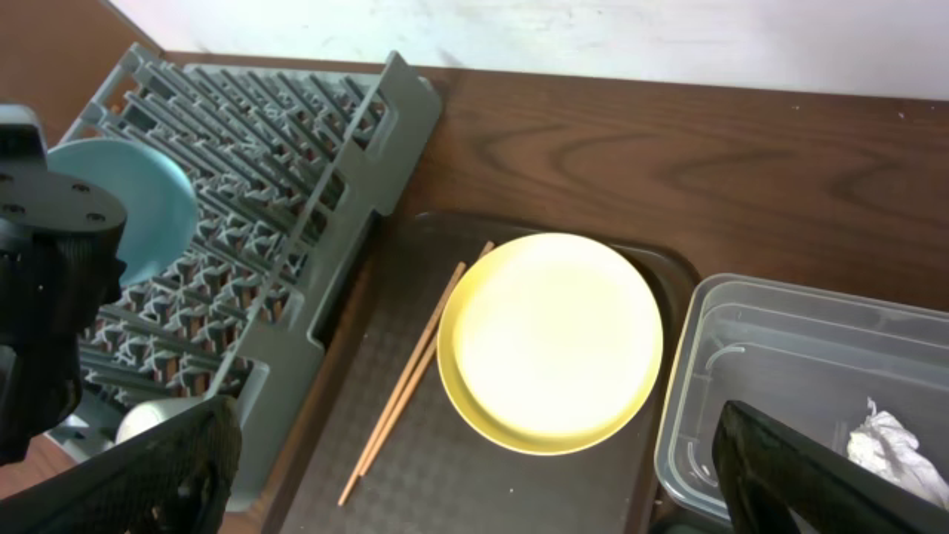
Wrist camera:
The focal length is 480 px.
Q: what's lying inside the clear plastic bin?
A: a crumpled white tissue
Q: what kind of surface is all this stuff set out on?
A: a dark wood-grain tabletop
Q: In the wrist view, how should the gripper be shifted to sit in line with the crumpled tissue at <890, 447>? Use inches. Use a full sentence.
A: Getting the TCP in line with the crumpled tissue at <890, 447> takes 10.1 inches right and 5.9 inches down.
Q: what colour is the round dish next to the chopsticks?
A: the round dish next to the chopsticks is yellow.
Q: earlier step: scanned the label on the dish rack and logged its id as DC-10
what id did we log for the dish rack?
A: the dish rack's id was logged as DC-10.
